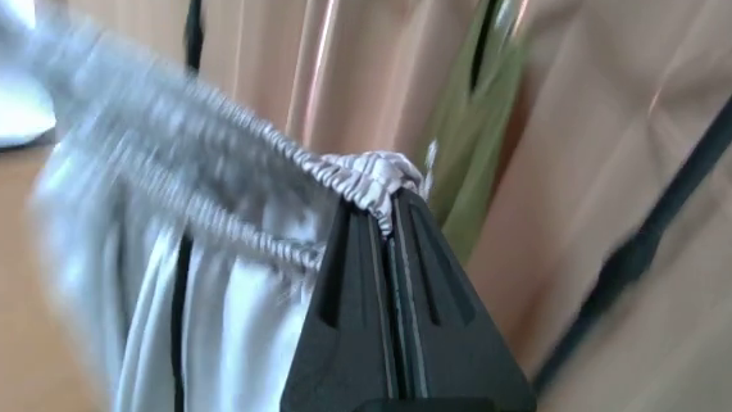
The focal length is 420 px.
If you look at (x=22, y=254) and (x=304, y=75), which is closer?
(x=304, y=75)

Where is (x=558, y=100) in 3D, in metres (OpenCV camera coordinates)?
(0.251, -0.137, 0.552)

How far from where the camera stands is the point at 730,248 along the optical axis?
0.508 m

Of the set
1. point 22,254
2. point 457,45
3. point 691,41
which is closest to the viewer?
point 691,41

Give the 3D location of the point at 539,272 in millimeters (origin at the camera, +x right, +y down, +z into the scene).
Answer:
(265, 103, 642)

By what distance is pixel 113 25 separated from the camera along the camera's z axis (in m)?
1.048

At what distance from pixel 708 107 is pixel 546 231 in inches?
9.28

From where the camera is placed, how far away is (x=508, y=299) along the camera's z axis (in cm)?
68.5

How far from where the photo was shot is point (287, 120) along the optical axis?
33.32 inches

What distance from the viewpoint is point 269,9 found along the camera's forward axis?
2.516ft

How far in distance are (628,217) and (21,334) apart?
4.383ft

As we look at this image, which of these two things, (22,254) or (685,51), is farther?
(22,254)

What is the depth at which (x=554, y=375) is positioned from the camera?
2.292ft

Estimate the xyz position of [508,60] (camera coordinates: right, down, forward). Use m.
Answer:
(0.189, -0.192, 0.562)

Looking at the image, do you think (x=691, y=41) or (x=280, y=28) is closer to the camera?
(x=691, y=41)

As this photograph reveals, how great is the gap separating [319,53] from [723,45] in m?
0.560

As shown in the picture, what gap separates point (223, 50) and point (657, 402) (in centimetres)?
98.7

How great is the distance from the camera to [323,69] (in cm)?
76.5

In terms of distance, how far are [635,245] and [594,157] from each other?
13.2cm

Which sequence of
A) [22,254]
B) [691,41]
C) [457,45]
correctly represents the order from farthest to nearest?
[22,254] → [457,45] → [691,41]

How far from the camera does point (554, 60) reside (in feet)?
1.770

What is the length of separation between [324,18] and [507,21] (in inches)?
12.57

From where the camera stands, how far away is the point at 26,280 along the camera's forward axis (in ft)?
3.722
